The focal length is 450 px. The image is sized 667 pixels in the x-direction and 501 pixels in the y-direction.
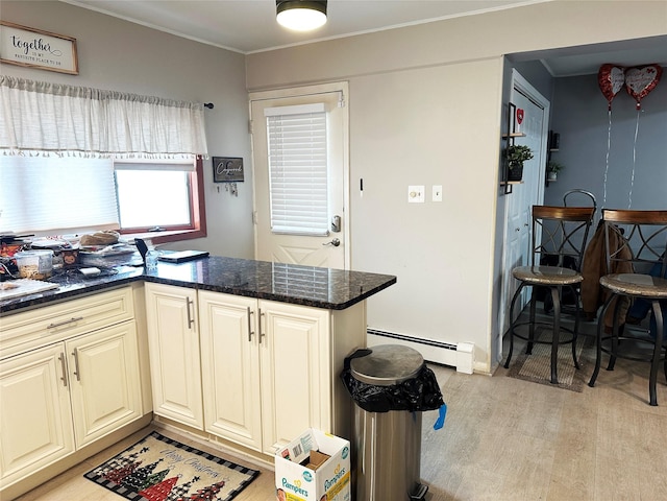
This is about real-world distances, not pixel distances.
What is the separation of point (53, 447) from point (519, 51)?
11.5 feet

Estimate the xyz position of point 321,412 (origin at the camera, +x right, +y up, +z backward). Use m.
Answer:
(-0.05, -0.73, -2.04)

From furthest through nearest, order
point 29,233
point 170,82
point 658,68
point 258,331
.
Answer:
point 658,68, point 170,82, point 29,233, point 258,331

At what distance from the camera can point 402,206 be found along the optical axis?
11.7ft

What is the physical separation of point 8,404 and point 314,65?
3093 mm

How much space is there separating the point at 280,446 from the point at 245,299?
0.73 metres

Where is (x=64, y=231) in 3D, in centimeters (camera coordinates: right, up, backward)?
(-173, 12, -291)

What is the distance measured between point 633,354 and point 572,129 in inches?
108

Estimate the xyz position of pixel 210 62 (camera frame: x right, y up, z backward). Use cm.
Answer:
(-102, 155, -374)

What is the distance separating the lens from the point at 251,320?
2168 mm

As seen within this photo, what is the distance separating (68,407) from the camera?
224 centimetres

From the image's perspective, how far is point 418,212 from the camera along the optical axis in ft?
11.5

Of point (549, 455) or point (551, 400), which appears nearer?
point (549, 455)

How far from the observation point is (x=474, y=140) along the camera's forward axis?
3.20 m

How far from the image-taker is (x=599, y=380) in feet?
10.7

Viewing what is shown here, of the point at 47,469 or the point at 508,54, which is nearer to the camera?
the point at 47,469

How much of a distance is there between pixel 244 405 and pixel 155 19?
2647 mm

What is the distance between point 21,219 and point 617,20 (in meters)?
3.73

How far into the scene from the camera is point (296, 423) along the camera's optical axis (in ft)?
6.97

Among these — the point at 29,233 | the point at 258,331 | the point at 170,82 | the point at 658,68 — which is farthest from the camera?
the point at 658,68

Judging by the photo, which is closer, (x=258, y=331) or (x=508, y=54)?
(x=258, y=331)

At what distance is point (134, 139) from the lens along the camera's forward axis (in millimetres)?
3178

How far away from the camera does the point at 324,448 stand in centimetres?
199
